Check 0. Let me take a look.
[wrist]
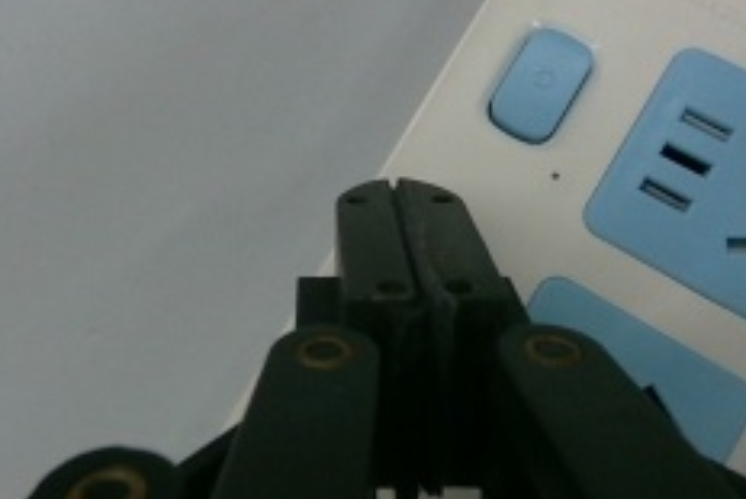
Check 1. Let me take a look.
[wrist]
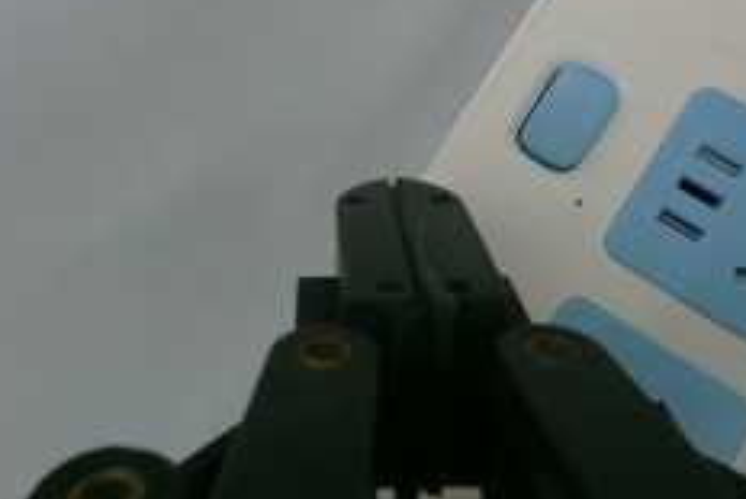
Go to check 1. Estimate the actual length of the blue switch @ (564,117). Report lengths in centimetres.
About 1.9 centimetres.

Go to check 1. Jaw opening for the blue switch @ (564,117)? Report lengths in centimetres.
About 1.2 centimetres.

